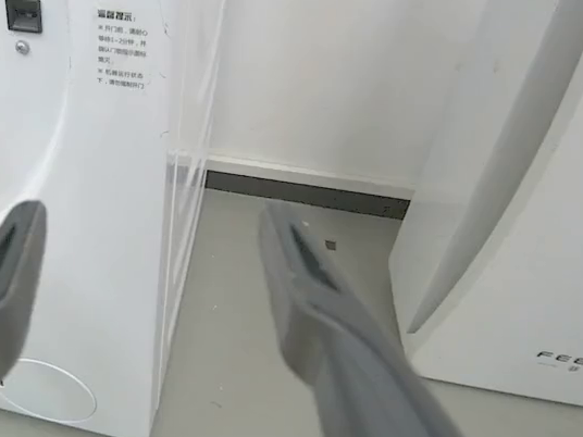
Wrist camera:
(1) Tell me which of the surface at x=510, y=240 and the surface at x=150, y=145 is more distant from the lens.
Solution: surface at x=510, y=240
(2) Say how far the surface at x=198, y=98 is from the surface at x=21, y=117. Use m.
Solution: 0.201
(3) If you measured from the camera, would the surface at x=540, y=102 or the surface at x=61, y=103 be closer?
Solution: surface at x=61, y=103
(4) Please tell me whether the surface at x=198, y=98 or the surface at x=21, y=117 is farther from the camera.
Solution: surface at x=198, y=98
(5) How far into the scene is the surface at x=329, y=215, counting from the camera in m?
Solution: 0.997
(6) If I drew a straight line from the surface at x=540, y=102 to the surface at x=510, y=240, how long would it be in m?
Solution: 0.133
